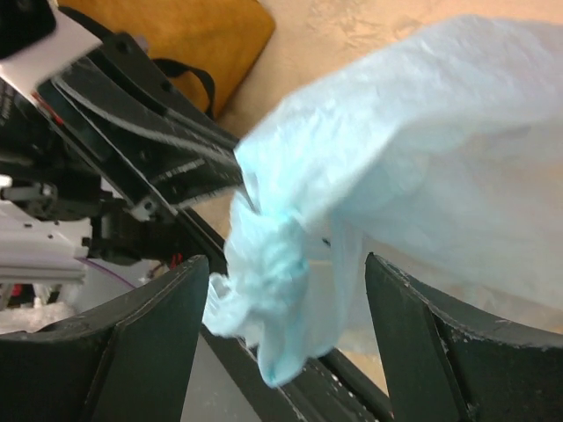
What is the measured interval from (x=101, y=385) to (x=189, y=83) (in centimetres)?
42.3

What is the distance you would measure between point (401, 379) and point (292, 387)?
0.335m

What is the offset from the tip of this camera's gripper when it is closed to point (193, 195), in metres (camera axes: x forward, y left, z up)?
(0.074, 0.059, 0.031)

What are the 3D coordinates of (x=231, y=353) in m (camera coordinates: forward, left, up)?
(0.462, 0.076, -0.184)

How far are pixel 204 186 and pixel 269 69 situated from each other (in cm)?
36.8

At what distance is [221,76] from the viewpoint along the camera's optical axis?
0.489m

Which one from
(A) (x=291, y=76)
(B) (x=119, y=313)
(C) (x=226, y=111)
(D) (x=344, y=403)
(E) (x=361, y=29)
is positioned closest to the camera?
(B) (x=119, y=313)

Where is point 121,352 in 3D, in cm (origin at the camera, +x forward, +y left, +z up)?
(7.1, 3.4, -2.8)

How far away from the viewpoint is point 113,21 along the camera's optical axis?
35.6cm

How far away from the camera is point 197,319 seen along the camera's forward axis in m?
0.128

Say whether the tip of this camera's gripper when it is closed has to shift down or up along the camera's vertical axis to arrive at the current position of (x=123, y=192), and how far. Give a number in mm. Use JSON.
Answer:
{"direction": "up", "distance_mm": 33}

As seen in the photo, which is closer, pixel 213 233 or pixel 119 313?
pixel 119 313

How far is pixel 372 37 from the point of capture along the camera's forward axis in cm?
41.5

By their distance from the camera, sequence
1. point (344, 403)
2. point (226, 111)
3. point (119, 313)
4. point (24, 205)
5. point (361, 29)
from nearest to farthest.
point (119, 313), point (24, 205), point (344, 403), point (361, 29), point (226, 111)

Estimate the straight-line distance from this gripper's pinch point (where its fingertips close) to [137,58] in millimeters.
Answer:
153

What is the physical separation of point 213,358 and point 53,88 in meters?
0.404

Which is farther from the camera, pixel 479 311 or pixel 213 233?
pixel 213 233

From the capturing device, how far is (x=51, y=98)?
0.185 metres

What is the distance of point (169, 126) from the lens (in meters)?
0.193

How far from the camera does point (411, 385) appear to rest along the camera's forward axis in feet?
0.299

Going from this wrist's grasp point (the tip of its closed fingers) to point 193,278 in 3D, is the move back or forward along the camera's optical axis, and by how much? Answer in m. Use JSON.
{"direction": "back", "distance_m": 0.026}

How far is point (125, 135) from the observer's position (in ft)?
0.676

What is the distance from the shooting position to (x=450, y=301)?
0.090 meters

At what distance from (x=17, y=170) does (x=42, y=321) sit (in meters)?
0.630

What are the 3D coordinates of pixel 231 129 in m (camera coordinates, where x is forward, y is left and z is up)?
(0.555, 0.091, 0.139)

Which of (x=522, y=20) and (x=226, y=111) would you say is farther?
(x=226, y=111)
